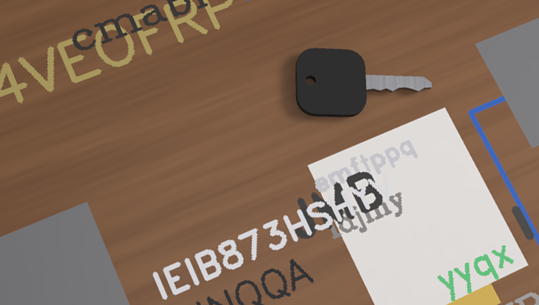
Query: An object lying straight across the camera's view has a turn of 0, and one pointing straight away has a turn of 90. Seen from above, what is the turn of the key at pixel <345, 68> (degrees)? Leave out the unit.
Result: 1
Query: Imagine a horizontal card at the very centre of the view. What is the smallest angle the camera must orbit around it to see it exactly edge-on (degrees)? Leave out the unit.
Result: 72
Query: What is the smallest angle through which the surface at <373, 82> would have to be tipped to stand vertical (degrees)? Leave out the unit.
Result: 90
